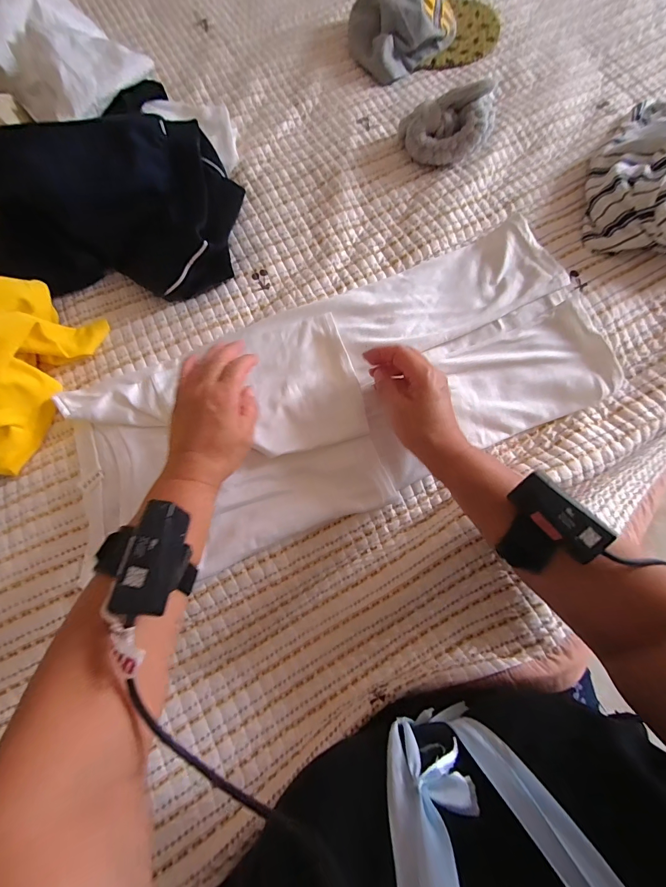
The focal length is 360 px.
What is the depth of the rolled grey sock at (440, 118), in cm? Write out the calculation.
Opposite edges: (399, 139), (494, 96)
True size ≈ 14.5 cm
Size in pixels = √((494 - 399)² + (139 - 96)²) = 104 px
Distance = focal length · true size / size in pixels = 360 · 14.5 / 104 = 50.2 cm
